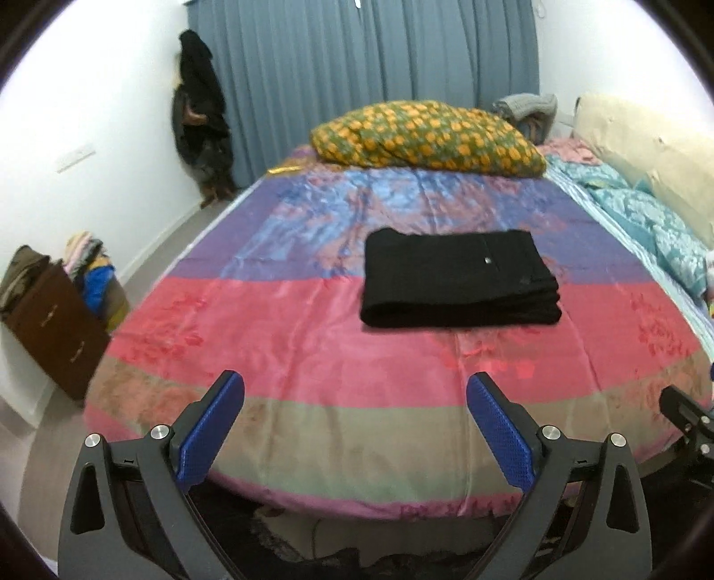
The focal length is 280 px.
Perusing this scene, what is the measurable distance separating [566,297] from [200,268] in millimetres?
770

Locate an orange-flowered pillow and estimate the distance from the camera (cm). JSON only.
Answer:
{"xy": [428, 140], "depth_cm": 91.0}

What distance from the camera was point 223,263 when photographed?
1.875ft

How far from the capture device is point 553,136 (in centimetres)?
160.6

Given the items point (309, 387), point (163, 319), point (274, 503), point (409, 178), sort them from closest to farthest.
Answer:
point (274, 503), point (309, 387), point (163, 319), point (409, 178)

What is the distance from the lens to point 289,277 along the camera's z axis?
20.09 inches

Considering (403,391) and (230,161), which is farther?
(230,161)

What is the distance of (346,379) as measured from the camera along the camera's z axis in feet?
1.053

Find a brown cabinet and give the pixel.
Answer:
(49,321)

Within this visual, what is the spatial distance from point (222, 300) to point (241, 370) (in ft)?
0.605

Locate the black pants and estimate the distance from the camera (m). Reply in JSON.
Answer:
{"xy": [459, 277], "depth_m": 0.395}

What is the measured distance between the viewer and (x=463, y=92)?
1719 mm

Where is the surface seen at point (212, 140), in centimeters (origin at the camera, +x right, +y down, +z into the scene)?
(-121.5, -133.6, 188.2)

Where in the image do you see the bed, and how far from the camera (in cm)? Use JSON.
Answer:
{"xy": [313, 356], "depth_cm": 35.5}

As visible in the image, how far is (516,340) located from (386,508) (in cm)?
27.5

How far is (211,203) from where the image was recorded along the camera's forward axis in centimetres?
233.3

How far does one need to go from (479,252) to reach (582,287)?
0.253 meters

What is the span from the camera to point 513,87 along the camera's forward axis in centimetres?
168.3

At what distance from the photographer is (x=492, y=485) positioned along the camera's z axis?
0.672 feet

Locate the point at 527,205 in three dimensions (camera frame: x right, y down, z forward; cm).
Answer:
(56.6, -29.1, 72.8)

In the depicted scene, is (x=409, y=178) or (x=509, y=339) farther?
(x=409, y=178)
